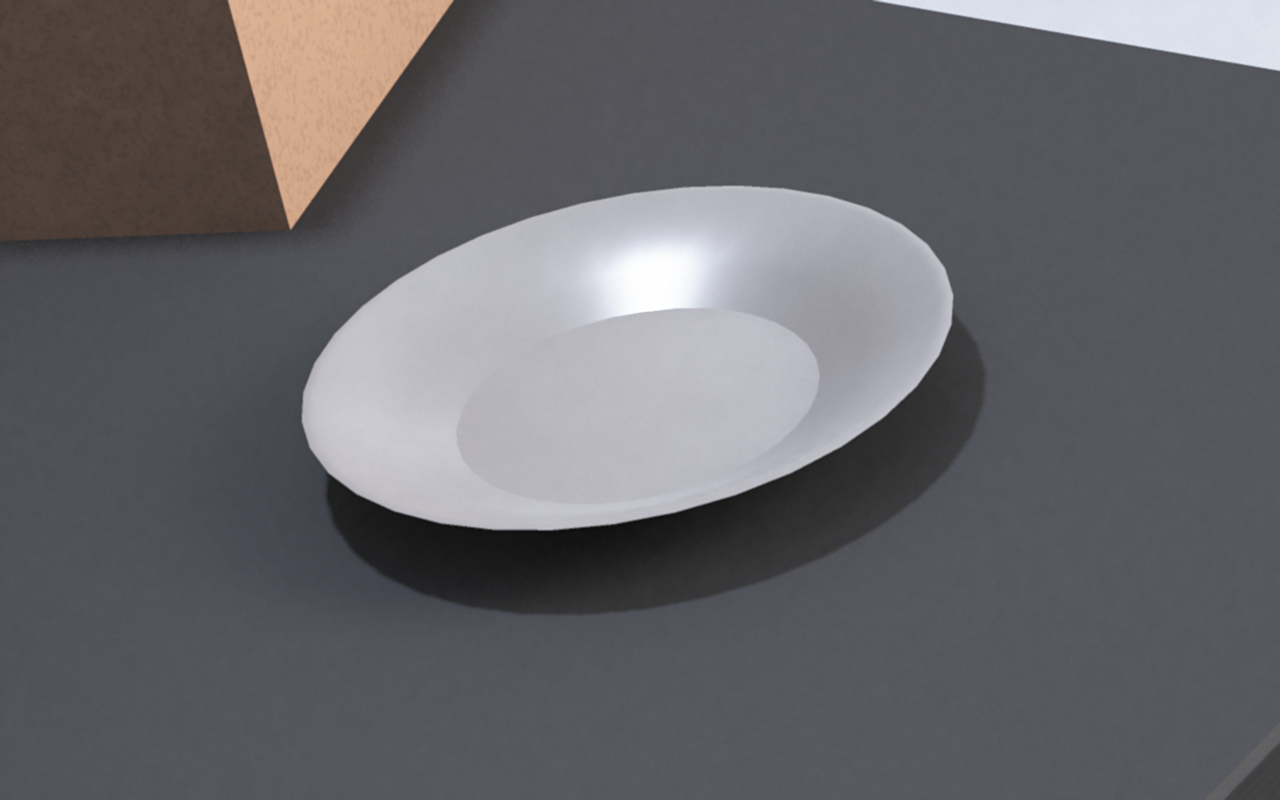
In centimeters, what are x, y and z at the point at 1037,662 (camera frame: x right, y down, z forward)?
(8.8, 5.8, 72.4)

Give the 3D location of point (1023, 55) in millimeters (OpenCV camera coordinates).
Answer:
(116, -104, 990)

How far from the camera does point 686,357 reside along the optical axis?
0.862m

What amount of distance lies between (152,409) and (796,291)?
0.594ft

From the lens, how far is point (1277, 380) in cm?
80.6

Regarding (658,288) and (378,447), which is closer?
(378,447)

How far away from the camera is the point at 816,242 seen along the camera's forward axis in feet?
2.883

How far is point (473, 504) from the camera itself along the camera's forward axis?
2.632 feet

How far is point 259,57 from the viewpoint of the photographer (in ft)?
3.159

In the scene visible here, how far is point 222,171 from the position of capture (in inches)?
38.44

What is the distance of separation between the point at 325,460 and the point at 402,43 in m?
0.283

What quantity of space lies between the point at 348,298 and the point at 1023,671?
28.6cm

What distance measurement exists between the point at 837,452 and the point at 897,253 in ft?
0.226

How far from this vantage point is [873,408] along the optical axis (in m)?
0.792

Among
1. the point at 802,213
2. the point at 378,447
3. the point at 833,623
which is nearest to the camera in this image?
the point at 833,623

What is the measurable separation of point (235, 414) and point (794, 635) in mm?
207

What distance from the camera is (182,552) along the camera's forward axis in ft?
2.731

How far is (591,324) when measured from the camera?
0.887m

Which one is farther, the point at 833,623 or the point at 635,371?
the point at 635,371

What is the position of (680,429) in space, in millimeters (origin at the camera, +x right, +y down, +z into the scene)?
(10, 7, 831)

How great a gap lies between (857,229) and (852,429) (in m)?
0.105

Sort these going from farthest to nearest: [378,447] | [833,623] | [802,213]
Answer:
[802,213], [378,447], [833,623]
